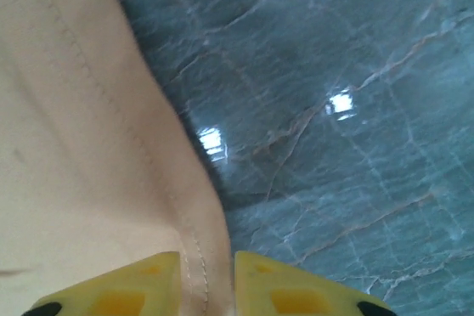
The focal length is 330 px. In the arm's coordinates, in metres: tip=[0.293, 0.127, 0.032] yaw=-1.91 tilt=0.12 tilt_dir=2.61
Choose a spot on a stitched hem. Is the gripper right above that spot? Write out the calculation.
Stitched hem: at (187, 221)
Where the gripper would land: (209, 230)
Error right in the image ≈ -0.006 m
Error up in the image ≈ 0.003 m
Image right, in the arm's axes = (cos(yaw), sin(yaw)) = (cos(-1.91), sin(-1.91)) = (-0.333, -0.943)
Image up, in the arm's axes = (-sin(yaw), cos(yaw)) = (0.943, -0.333)
Move = error right × image right + error up × image up = -0.006 × (-0.333, -0.943) + 0.003 × (0.943, -0.333) = (0.005, 0.005) m
Goal = tip + move = (0.293, 0.127) + (0.005, 0.005) = (0.298, 0.132) m
Distance to move = √(0.005² + 0.005²) = 0.007 m
Lined up (within 0.02 m)? 0.007 < 0.02, so yes
